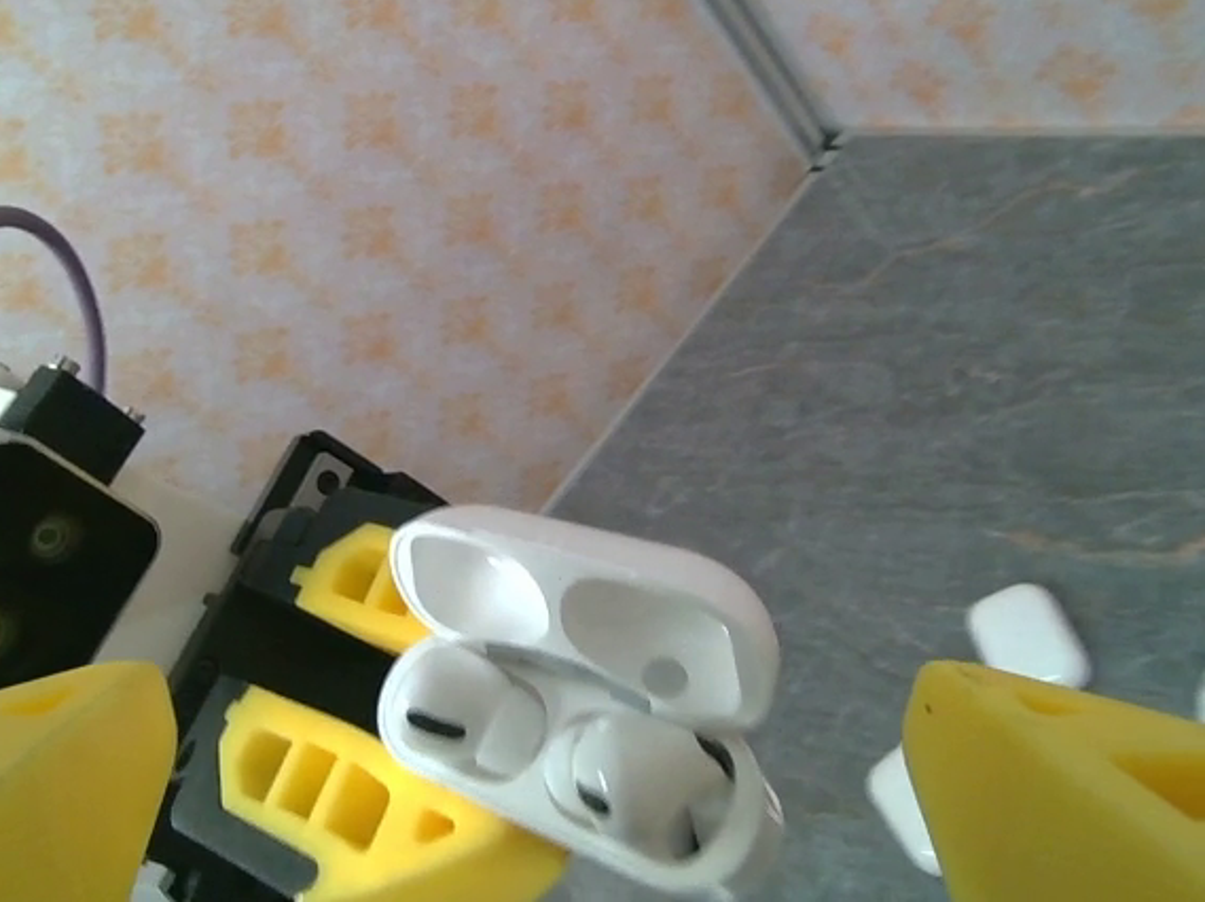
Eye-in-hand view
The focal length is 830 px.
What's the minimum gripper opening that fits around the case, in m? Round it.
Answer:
0.05 m
